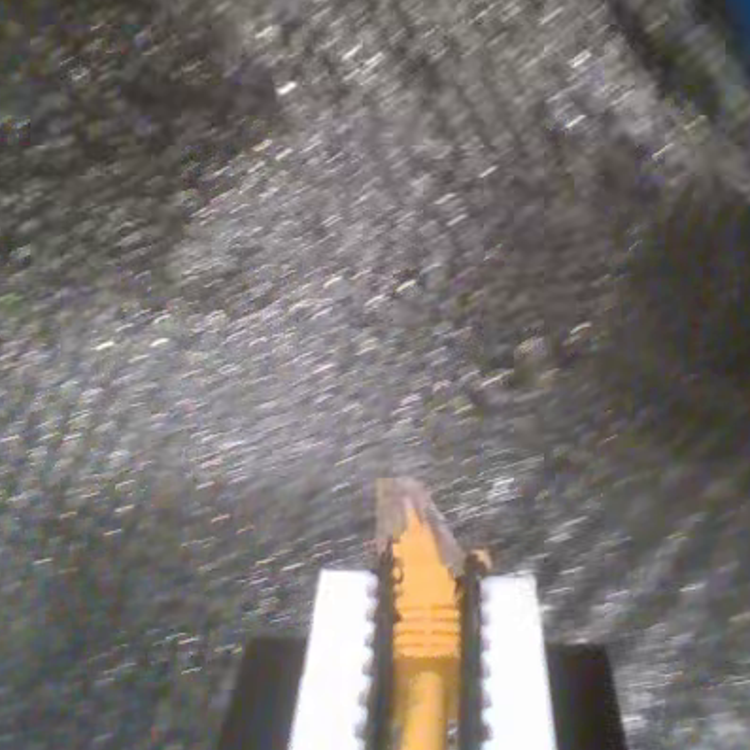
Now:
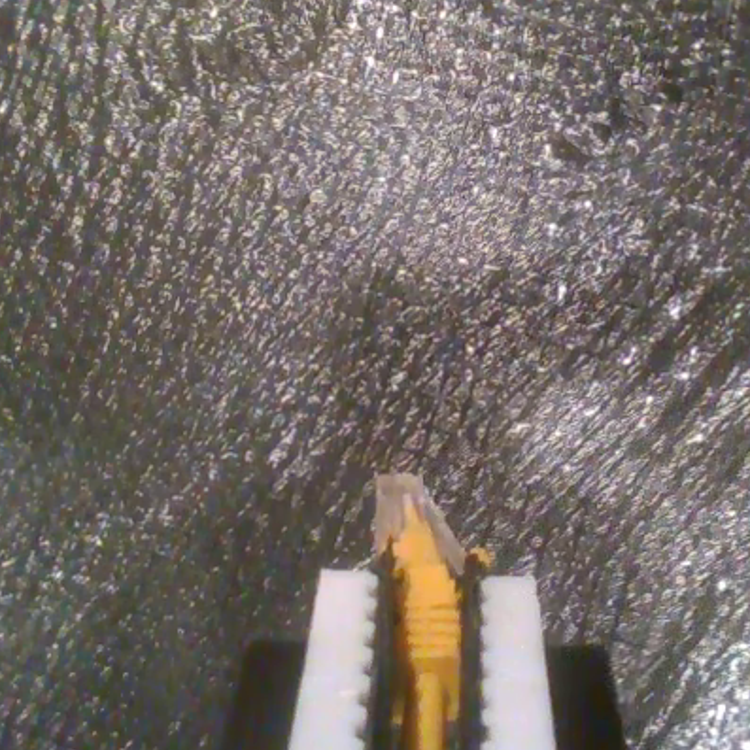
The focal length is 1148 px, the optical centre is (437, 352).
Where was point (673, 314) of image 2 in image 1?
[556, 539]
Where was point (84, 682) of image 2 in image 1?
out of view
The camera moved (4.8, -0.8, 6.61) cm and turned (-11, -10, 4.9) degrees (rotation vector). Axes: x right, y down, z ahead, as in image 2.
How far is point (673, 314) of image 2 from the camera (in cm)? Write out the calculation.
Same point in image 1: (556, 539)
Lens distortion: small
With the camera's turn undone = (556, 539) rotated by (11, 10, -4.9) degrees = (769, 299)
Disparity in x = 769 - 673 = 96 px
Pixels from centre = 769 - 437 = 332 px
Depth = (focal length * move right - pixels from centre * move ahead) / disparity = (1148 * 4.8 - 332 * 6.61) / 96 = (5510.4 - 2194.52) / 96 = 3315.88 / 96 = 34.5 cm
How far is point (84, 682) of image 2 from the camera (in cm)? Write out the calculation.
Same point in image 1: out of view, so can't triangulate
Depth ≈ 35.6 cm
